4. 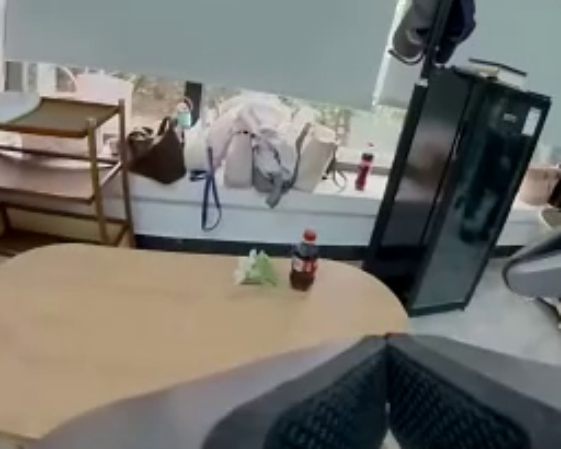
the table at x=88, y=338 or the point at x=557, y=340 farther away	point at x=557, y=340
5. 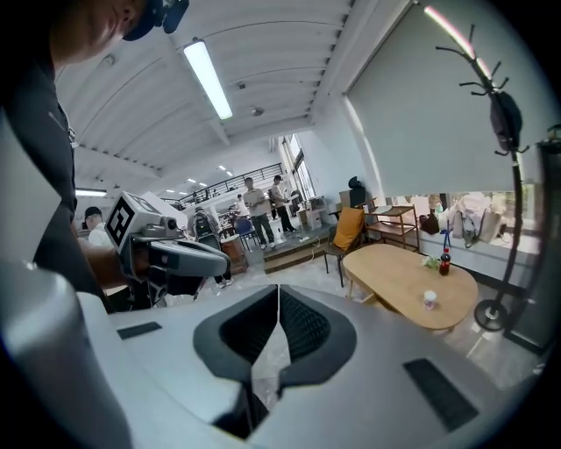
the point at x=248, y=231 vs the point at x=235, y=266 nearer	point at x=235, y=266
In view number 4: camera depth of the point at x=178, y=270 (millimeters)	851
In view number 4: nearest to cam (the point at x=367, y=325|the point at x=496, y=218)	point at x=367, y=325
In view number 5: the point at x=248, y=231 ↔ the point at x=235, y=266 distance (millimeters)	982
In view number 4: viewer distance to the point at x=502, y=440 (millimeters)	59
